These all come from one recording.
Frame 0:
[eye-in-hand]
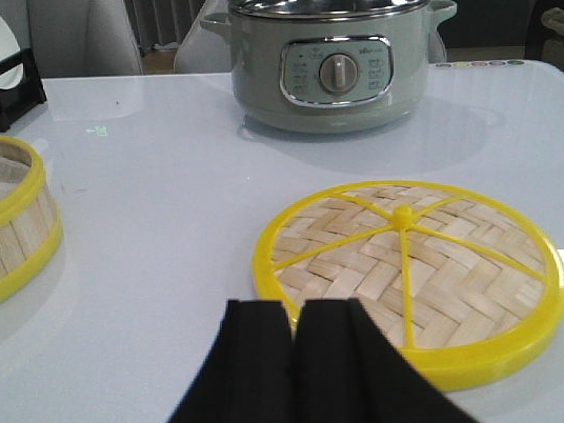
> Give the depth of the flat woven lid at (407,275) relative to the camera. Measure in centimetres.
33
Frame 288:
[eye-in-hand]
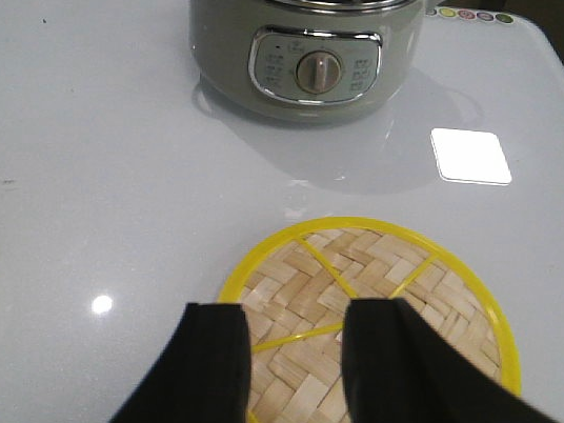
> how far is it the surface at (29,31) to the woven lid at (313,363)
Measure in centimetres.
51
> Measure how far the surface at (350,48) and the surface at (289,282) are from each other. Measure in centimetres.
21
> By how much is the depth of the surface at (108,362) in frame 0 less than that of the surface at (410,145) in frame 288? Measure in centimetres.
21
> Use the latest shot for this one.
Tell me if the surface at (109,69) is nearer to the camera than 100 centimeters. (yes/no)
yes
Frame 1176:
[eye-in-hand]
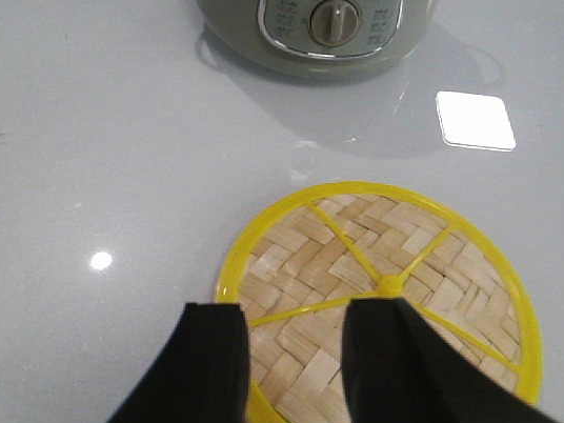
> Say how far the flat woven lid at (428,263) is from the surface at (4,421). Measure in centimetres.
28
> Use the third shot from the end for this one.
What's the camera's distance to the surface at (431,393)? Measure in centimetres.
8
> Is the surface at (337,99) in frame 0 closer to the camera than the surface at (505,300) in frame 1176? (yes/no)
no
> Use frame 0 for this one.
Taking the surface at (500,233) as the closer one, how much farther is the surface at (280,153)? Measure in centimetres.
20
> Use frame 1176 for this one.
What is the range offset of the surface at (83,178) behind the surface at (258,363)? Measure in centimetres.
9
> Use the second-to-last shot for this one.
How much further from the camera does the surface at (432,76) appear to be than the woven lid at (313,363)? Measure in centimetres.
29
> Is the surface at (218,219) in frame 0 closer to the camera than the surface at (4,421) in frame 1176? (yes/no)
no
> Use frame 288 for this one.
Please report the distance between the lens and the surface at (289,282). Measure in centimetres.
38
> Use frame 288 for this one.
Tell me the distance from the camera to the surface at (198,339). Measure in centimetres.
10
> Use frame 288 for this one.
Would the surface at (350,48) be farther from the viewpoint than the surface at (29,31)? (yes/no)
no
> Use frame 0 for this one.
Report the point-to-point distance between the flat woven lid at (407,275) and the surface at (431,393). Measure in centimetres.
26
